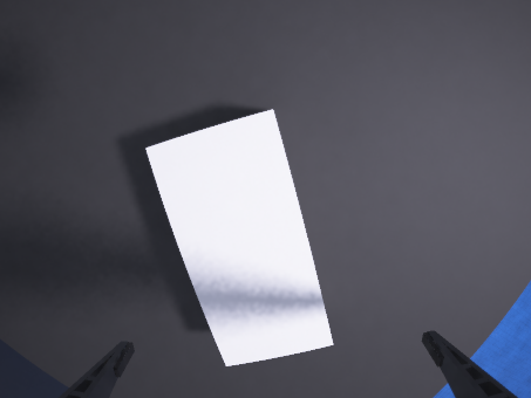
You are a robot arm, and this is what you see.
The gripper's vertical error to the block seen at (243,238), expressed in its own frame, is three centimetres up.
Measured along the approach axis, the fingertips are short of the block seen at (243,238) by three centimetres.
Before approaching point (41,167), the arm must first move twelve centimetres left and five centimetres up.
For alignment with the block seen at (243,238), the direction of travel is left.
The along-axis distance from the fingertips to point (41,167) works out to six centimetres.
